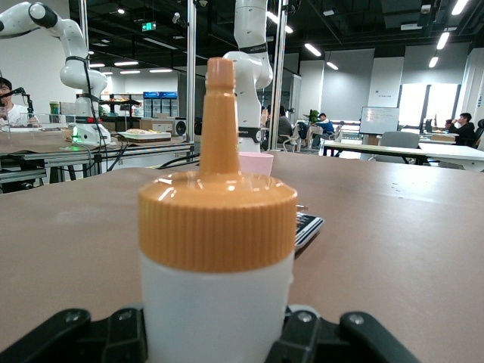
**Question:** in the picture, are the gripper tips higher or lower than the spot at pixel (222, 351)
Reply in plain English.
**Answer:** The gripper tips are higher in the picture.

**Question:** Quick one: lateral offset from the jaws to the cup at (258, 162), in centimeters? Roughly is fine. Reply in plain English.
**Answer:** Centering the tool tip on the cup at (258, 162) calls for a sideways translation of 4 cm right.

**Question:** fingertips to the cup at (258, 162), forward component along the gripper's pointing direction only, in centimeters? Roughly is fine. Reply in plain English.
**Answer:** The fingertips would draw even with the cup at (258, 162) after a forward move of 32 cm.

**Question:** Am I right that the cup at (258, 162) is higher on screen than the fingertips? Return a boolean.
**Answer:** True.

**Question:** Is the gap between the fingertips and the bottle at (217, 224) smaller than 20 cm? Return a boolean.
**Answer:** True

